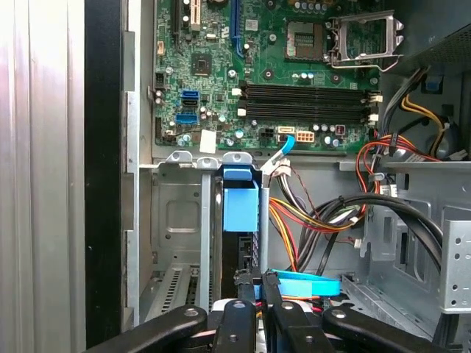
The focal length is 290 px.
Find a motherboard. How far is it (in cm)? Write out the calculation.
Position in the image: (247, 76)
Endpoints: (155, 76), (378, 76)
Apparent size = 378 − 155 = 223 px
Actual size ≈ 24.1 cm
Distance from the camera = focal length × actual size / apparent size = 290 × 24.1 / 223 = 31.3 cm
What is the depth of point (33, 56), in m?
0.31
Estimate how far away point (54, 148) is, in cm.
31.4
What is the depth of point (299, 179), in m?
0.33
